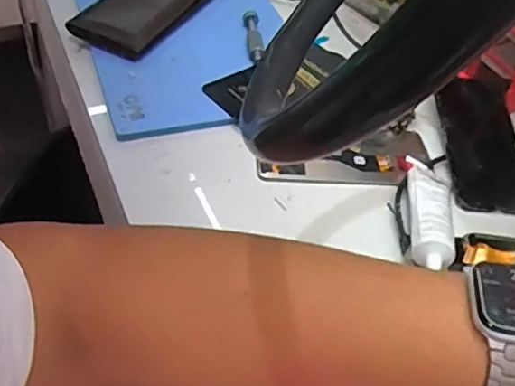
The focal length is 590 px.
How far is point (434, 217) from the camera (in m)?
0.45
